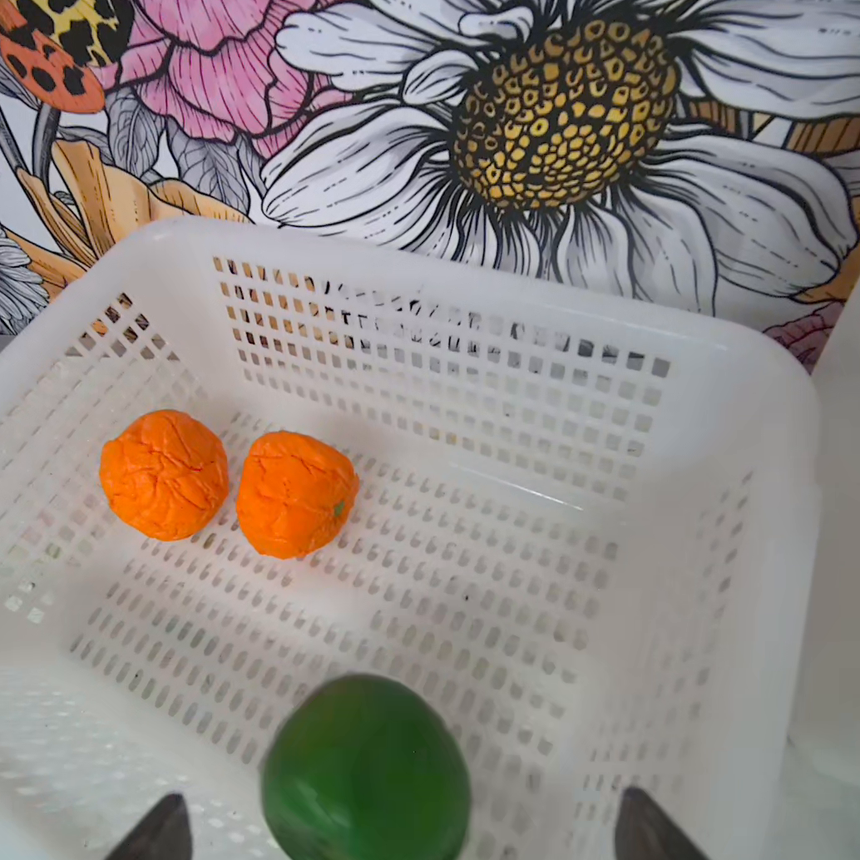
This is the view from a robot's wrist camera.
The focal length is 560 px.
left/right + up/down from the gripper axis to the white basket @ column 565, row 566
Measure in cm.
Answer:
Right 8.6 centimeters; down 7.6 centimeters.
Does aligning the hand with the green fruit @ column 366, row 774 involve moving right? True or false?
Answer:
False.
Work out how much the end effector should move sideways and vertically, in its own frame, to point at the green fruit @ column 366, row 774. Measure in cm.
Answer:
Left 1.2 centimeters; down 6.9 centimeters.
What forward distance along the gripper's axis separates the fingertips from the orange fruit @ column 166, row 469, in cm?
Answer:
20.6 centimeters.
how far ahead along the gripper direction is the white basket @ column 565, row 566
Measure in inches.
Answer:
7.3 inches.
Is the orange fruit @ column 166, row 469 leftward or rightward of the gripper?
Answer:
Left.
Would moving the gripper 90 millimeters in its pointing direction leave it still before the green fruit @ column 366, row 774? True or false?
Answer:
False.
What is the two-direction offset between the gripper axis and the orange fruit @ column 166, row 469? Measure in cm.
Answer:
Left 12.5 centimeters; down 3.3 centimeters.
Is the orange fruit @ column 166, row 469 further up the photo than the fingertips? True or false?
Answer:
True.
